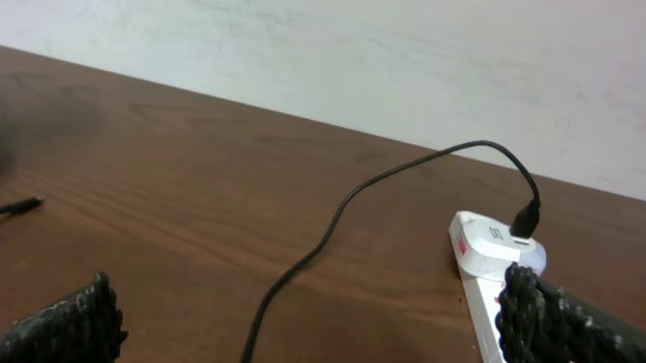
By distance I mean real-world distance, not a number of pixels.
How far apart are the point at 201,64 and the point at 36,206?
341 millimetres

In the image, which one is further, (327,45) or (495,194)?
(327,45)

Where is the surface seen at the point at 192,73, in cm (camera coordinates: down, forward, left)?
(-17.5, 60.9, 21.2)

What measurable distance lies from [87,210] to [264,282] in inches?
7.30

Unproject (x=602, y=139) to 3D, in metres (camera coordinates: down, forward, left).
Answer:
(-0.062, 0.589, -0.413)

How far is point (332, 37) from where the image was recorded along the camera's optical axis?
55.9cm

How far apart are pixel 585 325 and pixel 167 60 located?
64.8 centimetres

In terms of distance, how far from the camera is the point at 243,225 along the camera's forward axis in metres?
0.374

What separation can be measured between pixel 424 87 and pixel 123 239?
454 mm

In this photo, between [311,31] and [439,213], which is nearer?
[439,213]

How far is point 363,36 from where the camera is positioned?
21.81 inches

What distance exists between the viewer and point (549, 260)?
1.366ft

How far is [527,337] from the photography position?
8.2 cm

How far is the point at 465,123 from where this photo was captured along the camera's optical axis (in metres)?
0.601

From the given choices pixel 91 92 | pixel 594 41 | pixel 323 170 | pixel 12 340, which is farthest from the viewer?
pixel 91 92

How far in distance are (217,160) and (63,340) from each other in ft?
1.332

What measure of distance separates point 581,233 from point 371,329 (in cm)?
32.2

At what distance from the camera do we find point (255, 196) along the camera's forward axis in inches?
16.38

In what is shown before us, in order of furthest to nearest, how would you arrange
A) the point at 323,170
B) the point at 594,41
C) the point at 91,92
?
the point at 91,92, the point at 594,41, the point at 323,170

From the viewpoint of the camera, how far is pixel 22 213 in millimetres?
330

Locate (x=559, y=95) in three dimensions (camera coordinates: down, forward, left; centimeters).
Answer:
(-12.3, 56.6, -33.8)

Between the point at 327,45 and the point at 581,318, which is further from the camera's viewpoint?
the point at 327,45

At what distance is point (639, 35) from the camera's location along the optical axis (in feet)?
1.693
